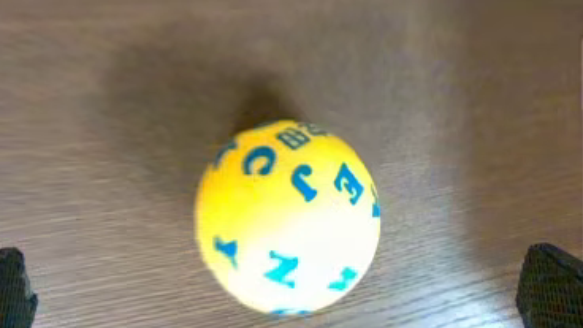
Prompt: For my lab report, what is the width of the yellow ball near (287,209)?
Response: About 6.2 cm.

